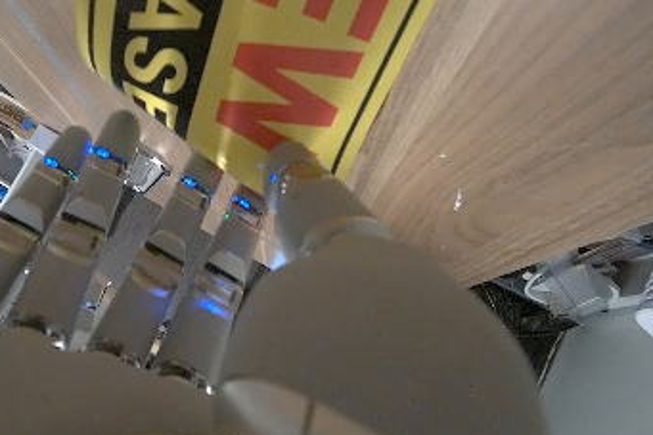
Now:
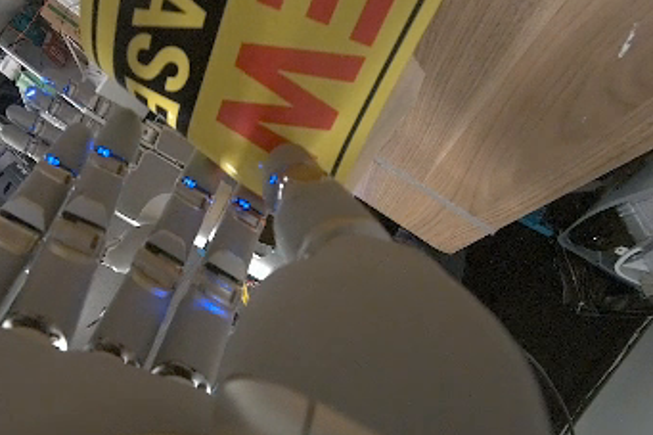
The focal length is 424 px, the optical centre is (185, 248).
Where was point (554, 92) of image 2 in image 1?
[413, 224]
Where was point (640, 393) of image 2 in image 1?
[565, 407]
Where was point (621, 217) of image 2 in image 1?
hidden
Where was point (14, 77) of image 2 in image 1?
out of view
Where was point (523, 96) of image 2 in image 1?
[389, 223]
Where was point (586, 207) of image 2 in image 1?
hidden
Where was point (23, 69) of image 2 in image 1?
out of view
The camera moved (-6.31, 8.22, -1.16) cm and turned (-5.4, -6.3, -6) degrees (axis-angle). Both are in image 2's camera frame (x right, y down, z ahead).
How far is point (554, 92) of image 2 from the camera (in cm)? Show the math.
Same point in image 1: (413, 224)
Lens distortion: small, but non-square pixels can throw off triangulation
Depth ≈ 32.4 cm
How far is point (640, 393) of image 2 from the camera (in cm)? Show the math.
Same point in image 1: (565, 407)
Lens distortion: small, but non-square pixels can throw off triangulation
Depth ≈ 136.4 cm
